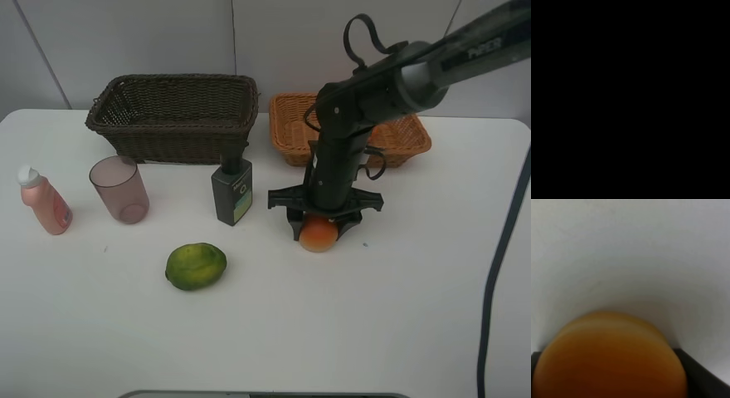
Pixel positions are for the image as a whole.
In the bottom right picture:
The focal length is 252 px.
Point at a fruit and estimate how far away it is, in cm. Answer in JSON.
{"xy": [608, 365], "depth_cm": 8.8}
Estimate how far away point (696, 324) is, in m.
0.12
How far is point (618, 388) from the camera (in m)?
0.09
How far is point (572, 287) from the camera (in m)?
0.11
